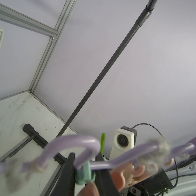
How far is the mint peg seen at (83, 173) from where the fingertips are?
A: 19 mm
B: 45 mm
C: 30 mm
A
